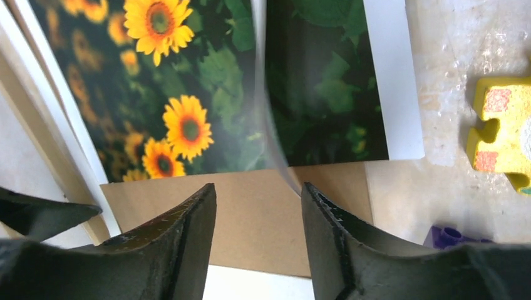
<question>how far left or right do the fingers have to go to be in line with the small coloured block near (498, 145)
Answer in cm.</question>
<answer>right: 9.3</answer>
